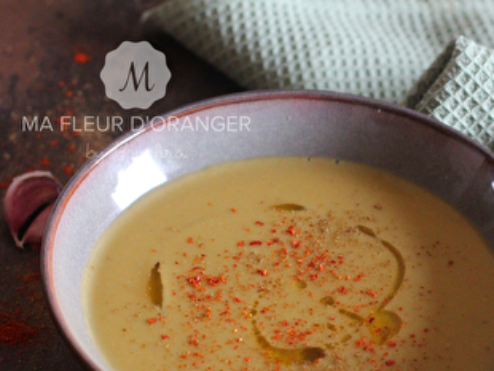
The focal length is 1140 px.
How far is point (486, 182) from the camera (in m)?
0.466
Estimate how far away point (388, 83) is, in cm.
55.1
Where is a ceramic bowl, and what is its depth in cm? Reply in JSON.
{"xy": [309, 139], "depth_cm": 48.9}
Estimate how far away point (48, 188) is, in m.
0.499
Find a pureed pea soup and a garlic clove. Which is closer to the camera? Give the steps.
Pureed pea soup: at (298, 301), depth ≈ 43.1 cm
Garlic clove: at (29, 206), depth ≈ 48.8 cm
Depths: 43.1 < 48.8
Closer to the camera: pureed pea soup
